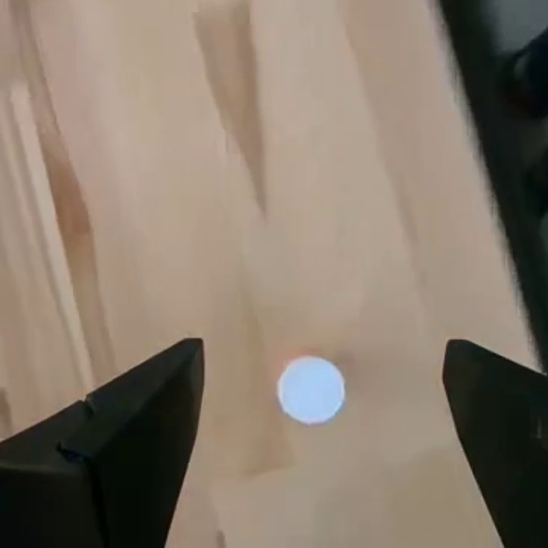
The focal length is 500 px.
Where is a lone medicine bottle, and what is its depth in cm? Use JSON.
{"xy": [311, 390], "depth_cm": 20.7}
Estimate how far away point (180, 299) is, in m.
0.27
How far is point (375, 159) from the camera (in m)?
0.28
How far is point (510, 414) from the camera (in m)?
0.08
